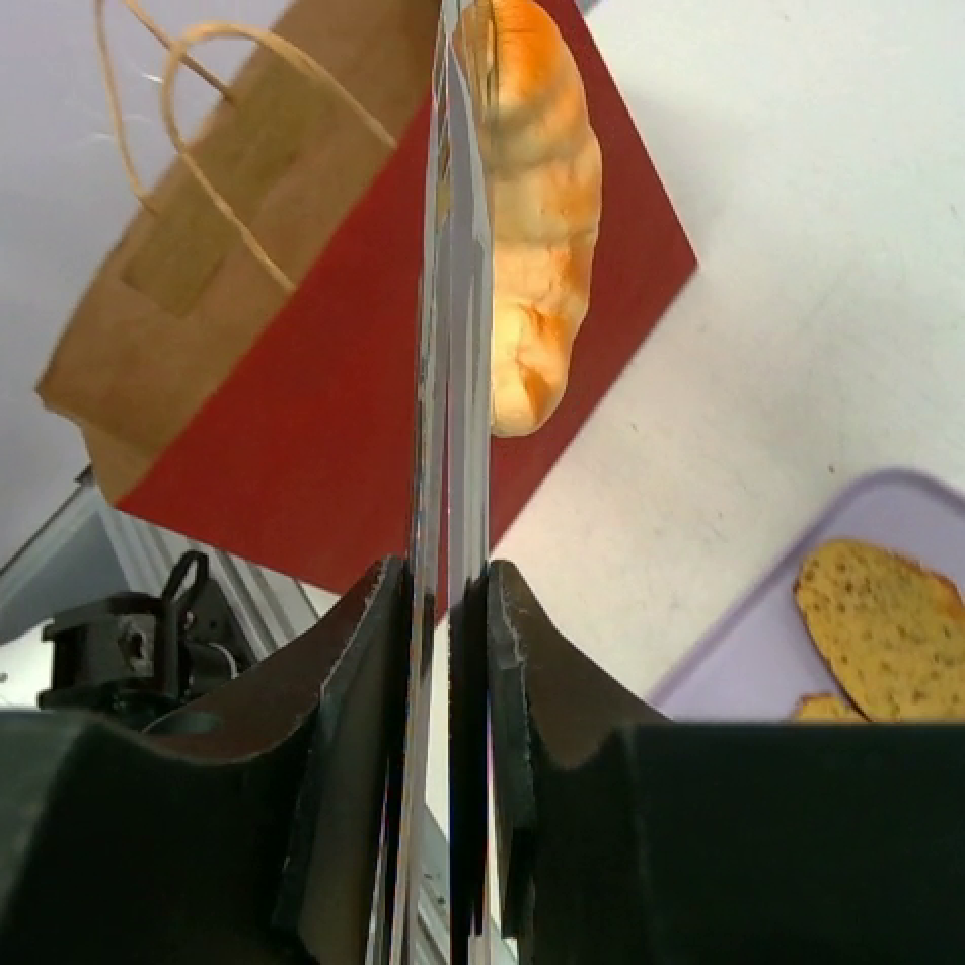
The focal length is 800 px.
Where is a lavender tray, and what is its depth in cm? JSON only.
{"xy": [755, 661], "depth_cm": 44.4}
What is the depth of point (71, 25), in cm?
54.2
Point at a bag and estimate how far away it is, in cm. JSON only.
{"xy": [242, 408], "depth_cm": 34.1}
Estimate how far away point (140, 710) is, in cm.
49.9
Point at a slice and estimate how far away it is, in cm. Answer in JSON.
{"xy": [895, 631], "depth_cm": 39.9}
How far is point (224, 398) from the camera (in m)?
0.331
